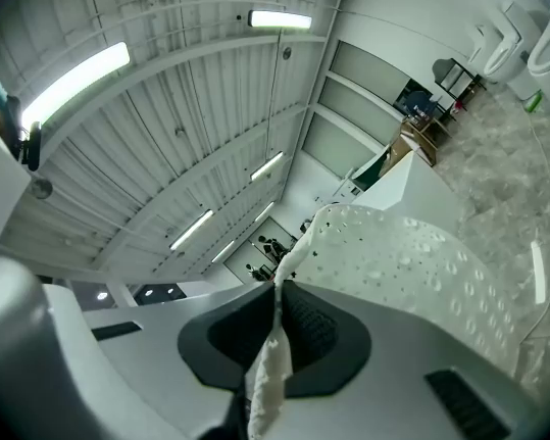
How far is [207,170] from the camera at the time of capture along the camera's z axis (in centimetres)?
250.0

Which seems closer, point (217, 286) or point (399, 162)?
point (399, 162)

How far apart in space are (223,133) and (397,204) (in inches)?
105.69

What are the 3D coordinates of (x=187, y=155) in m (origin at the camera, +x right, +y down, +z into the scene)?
(-1.395, -0.989, 2.131)

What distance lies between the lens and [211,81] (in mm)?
1476

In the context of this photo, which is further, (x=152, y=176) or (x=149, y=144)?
(x=152, y=176)

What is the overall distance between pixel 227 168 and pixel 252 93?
1578mm

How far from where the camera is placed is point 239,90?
1.897 metres

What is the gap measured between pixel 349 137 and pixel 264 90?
250.5 cm

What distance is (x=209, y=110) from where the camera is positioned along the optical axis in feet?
6.005

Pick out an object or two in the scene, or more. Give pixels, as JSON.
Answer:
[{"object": "mat", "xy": [404, 255]}]

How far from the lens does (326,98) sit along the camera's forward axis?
311.3cm

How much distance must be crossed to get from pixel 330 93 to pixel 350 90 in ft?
1.805

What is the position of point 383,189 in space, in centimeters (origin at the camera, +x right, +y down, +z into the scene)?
(102.7, -27.7, 125.4)

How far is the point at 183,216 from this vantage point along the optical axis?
305.5 cm

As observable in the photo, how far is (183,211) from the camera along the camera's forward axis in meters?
2.943

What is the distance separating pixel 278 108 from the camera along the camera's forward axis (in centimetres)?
292.4

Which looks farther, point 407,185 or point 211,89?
point 211,89
